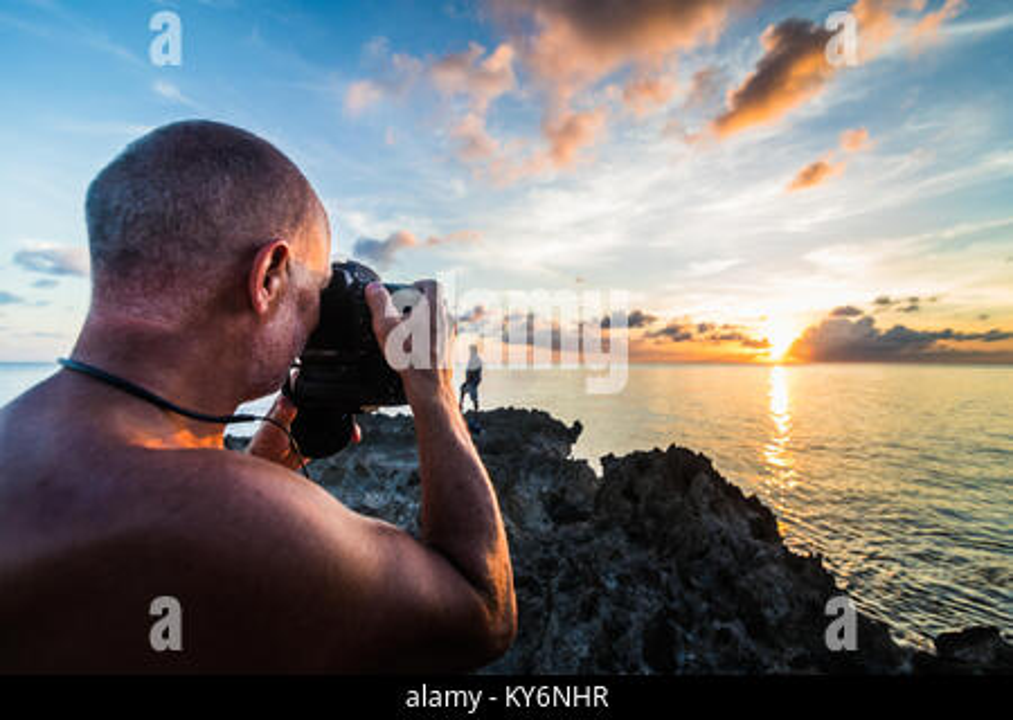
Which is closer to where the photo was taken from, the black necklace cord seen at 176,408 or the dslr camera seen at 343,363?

the black necklace cord

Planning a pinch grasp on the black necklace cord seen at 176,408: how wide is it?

0.5 cm

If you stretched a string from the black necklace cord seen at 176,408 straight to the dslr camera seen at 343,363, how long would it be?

15.7 cm

